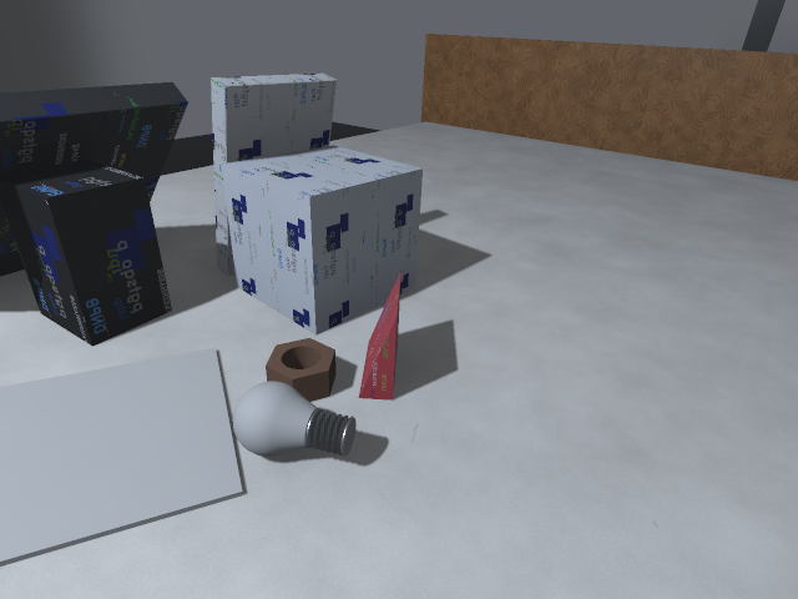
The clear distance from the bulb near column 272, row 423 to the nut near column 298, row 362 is 1cm.
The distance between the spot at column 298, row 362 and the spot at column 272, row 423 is 7cm.
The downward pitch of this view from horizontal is 29 degrees.
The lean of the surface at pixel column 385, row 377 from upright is 0 degrees.
